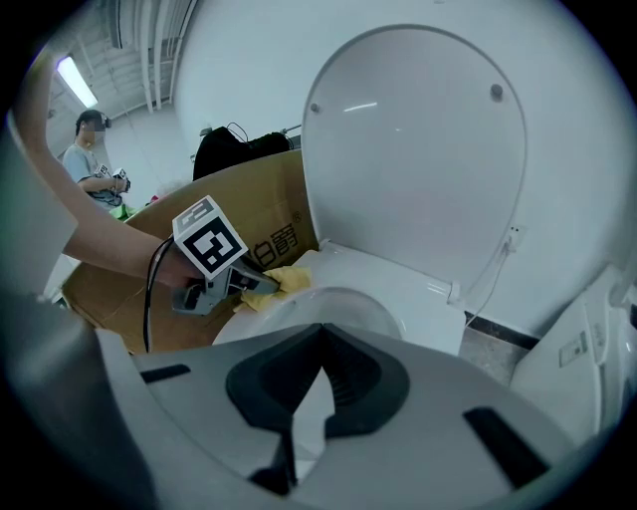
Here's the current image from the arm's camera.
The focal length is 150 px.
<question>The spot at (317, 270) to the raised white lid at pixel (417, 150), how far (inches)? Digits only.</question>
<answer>11.0</answer>
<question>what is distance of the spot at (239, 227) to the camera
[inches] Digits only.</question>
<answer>12.9</answer>
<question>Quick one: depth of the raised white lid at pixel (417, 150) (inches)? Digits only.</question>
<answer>6.2</answer>
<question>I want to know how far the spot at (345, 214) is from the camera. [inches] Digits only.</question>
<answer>11.6</answer>
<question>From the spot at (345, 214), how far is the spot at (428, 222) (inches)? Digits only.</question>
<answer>6.0</answer>
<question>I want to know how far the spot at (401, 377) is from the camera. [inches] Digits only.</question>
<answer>1.8</answer>
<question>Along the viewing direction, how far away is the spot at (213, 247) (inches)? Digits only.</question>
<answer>6.1</answer>
